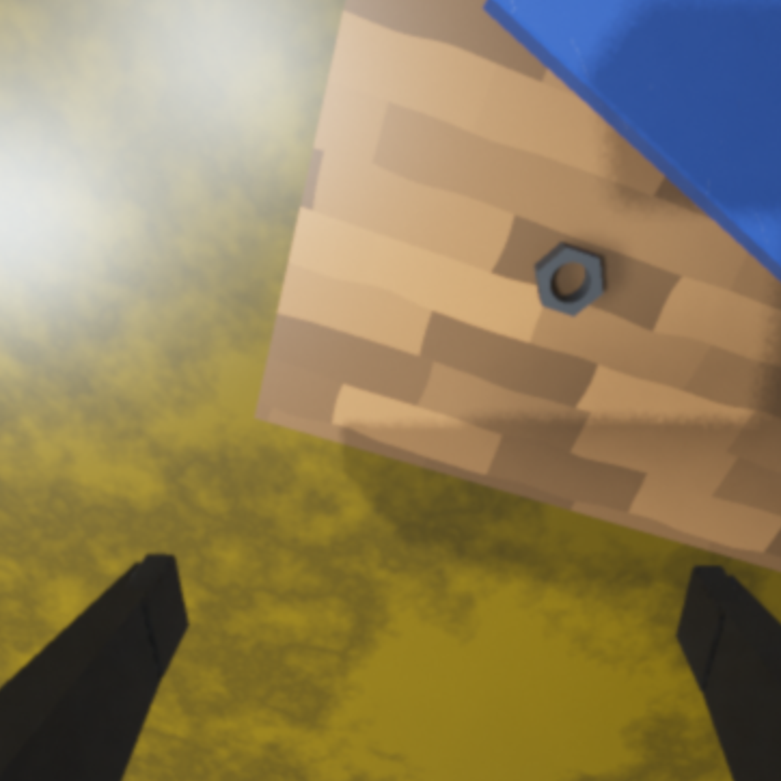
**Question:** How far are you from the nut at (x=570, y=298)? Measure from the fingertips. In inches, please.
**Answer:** 3.8 inches

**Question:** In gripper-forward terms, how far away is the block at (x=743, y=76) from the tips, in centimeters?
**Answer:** 5.8 centimeters

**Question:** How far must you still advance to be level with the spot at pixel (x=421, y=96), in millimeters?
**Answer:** 84 millimeters

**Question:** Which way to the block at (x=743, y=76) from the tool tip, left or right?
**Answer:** Right

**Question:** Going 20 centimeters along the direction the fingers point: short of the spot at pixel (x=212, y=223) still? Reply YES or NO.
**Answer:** NO

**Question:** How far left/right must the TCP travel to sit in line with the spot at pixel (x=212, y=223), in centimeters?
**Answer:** Left 6.0 centimeters

